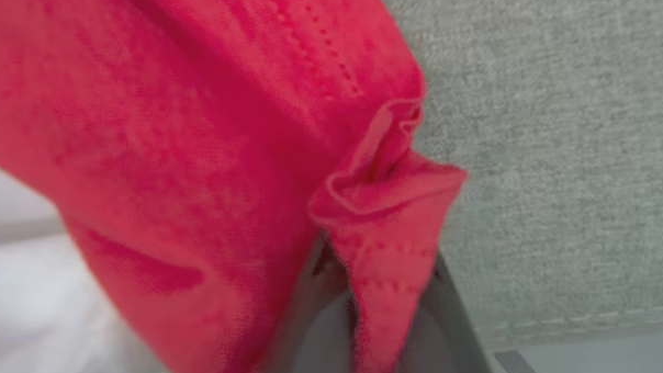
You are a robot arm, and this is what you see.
the depth at point (524, 89), in cm?
Answer: Approx. 10.8 cm
does point (594, 171) sit further than 15 cm away from the lens
(Y/N)
Answer: N
Let me know the depth of point (618, 256). Give it in cm.
Answer: Approx. 11.4 cm
